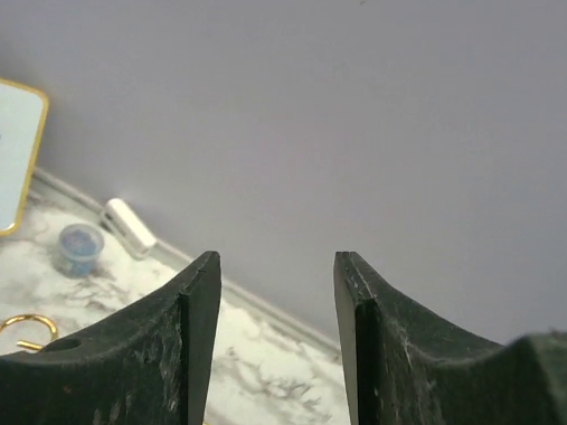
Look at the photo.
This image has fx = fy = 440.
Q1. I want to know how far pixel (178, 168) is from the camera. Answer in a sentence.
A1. It's 663 mm away.

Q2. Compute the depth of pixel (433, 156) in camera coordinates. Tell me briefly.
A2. Around 561 mm.

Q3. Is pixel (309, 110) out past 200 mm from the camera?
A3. yes

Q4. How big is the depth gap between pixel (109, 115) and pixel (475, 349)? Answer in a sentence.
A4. The gap is 568 mm.

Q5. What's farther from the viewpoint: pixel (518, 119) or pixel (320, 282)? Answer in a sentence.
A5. Pixel (320, 282) lies farther out.

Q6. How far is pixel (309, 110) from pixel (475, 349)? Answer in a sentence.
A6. I'd say 517 mm.

